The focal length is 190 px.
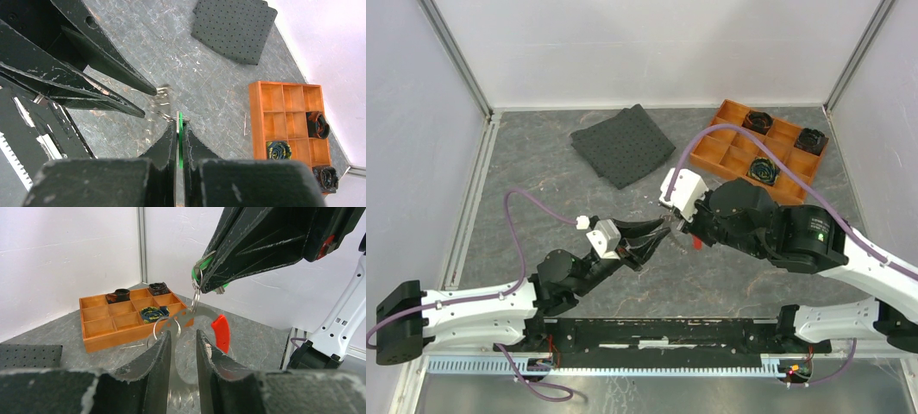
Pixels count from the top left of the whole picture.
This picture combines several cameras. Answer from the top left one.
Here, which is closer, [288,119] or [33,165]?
[33,165]

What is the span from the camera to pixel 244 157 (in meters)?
0.543

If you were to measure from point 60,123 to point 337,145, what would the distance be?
0.892 meters

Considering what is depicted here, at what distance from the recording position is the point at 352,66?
55.9cm

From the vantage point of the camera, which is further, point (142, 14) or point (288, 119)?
point (288, 119)

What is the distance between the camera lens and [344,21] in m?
0.525

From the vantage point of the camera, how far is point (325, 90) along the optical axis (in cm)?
65.4

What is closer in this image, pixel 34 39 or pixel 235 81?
pixel 34 39

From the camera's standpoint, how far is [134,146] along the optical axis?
0.450 meters

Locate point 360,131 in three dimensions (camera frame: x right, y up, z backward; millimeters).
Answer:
(605, -94, -628)

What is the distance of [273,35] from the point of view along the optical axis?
645 millimetres

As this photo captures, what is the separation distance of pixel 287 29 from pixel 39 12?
2.428ft

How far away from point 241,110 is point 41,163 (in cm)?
51.4

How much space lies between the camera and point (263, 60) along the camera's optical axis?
615 mm

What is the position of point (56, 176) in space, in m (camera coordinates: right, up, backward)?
(-0.021, -0.012, -0.032)

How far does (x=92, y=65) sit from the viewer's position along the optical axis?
18.0 cm

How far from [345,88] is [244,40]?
375mm
